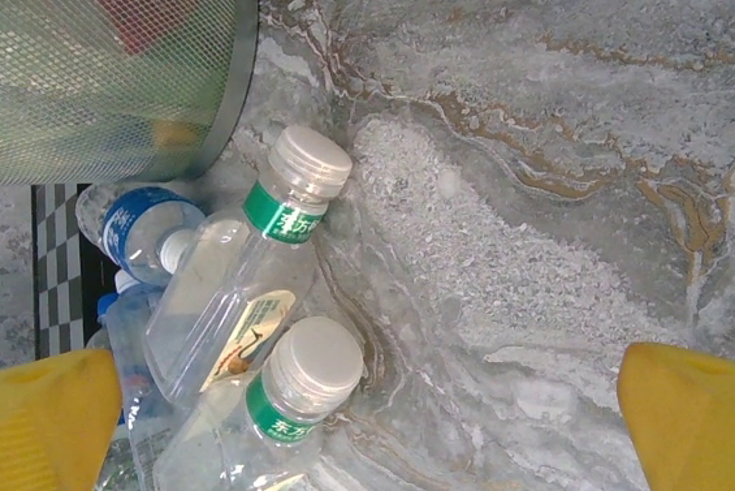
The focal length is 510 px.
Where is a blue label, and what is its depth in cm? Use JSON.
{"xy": [126, 210], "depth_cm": 34.3}
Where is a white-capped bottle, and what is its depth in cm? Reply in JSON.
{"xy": [246, 272], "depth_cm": 25.5}
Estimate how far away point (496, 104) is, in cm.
20.7
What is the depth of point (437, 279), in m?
0.226
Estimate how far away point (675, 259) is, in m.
0.159
